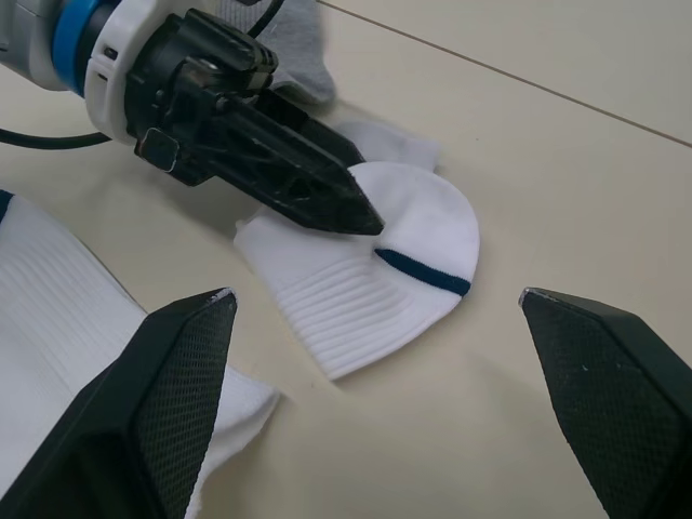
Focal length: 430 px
[request] Taking depth into account, what's the distance between the crumpled ribbed white sock near column 372, row 270 and pixel column 377, row 164, in cm?
[reply] They're about 5.5 centimeters apart.
[request] what is distance of the crumpled ribbed white sock near column 372, row 270 to the camera
I need it in cm.
[reply] 18.0 centimeters, roughly.
[request] How far does pixel column 375, row 103 sit from pixel column 377, row 174, in cm?
[reply] 10.3 centimeters
[request] does pixel column 213, row 20 exceed 30 centimeters in distance from the camera
[reply] no
